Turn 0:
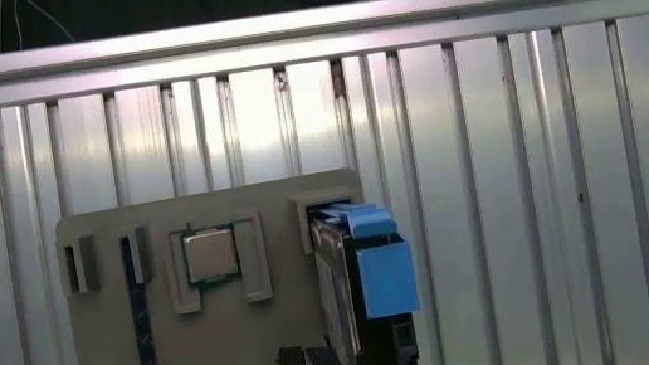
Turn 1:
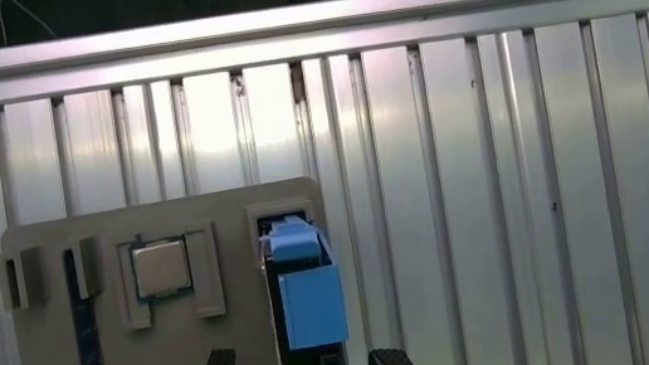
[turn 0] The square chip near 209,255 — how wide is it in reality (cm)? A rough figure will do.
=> 3 cm.
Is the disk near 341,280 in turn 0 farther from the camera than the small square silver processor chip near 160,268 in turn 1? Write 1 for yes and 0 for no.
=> 0
